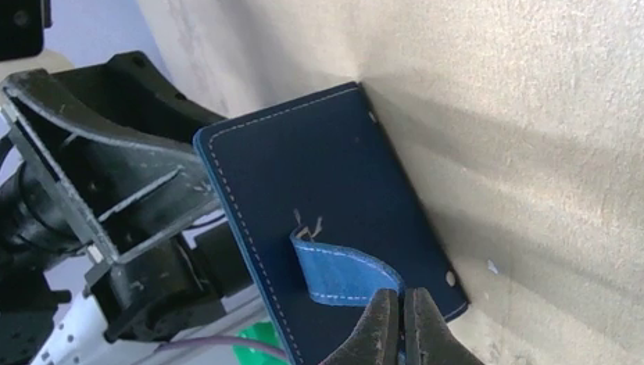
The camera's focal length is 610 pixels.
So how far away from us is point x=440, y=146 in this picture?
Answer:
around 0.208 m
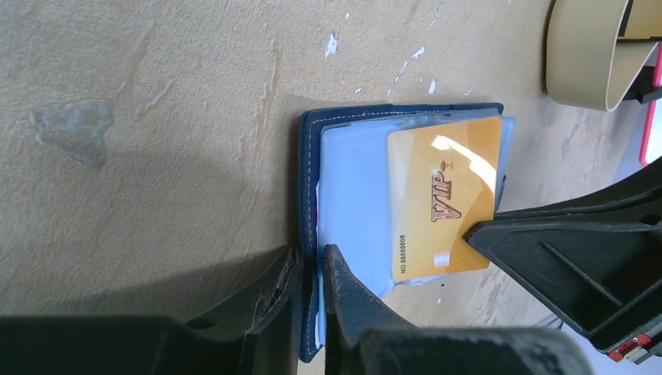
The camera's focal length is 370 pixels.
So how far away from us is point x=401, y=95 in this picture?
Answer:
around 0.169 m
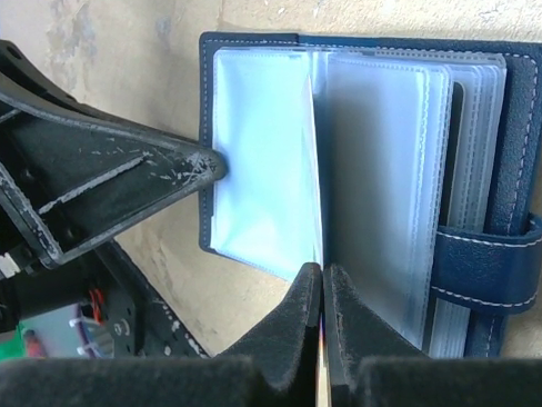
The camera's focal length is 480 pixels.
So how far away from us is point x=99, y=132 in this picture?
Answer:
around 0.213 m
